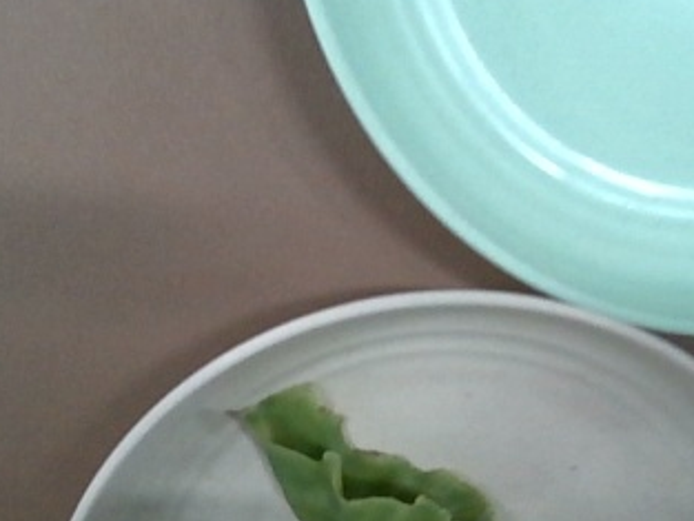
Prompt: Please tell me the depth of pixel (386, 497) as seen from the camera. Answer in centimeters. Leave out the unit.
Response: 19.5

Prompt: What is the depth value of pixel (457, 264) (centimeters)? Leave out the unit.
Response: 20.5

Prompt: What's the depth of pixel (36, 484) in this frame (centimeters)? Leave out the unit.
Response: 21.8

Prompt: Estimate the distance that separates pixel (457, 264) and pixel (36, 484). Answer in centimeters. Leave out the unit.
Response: 11.9

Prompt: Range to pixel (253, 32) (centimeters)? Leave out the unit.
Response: 19.8

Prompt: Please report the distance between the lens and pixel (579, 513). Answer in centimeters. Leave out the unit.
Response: 21.0

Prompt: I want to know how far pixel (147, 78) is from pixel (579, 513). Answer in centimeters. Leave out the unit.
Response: 14.7

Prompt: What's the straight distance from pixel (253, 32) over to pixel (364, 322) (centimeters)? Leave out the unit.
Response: 6.9

